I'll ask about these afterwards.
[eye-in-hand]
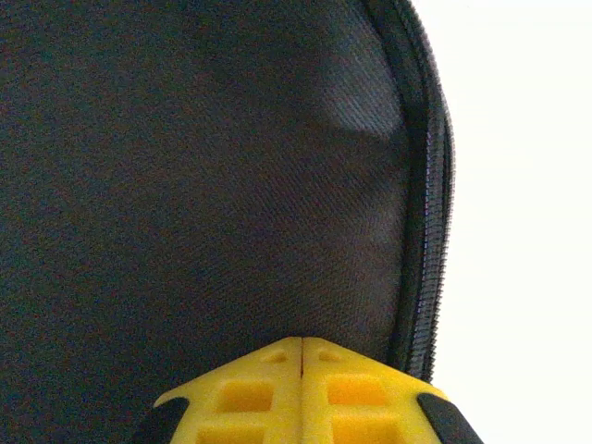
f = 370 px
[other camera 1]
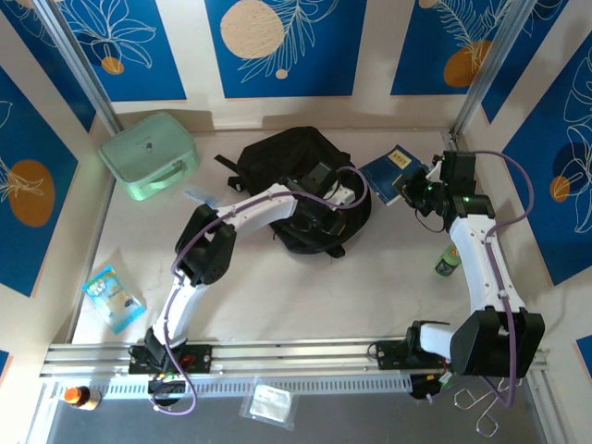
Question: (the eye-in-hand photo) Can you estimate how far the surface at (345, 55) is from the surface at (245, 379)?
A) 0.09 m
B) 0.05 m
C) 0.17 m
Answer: A)

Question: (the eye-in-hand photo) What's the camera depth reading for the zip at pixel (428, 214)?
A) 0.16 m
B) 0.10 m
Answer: B)

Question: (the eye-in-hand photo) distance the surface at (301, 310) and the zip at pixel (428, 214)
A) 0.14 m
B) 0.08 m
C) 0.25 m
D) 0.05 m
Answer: D)

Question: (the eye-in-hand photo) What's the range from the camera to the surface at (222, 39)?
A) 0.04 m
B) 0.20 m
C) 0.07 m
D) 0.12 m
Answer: D)

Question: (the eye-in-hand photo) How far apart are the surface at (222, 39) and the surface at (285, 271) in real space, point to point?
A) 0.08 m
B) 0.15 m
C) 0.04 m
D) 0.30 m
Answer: A)

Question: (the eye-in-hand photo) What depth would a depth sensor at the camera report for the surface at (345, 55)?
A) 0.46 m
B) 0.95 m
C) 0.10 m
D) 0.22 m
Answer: C)

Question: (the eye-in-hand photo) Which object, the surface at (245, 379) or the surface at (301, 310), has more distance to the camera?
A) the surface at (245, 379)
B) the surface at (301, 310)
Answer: B)

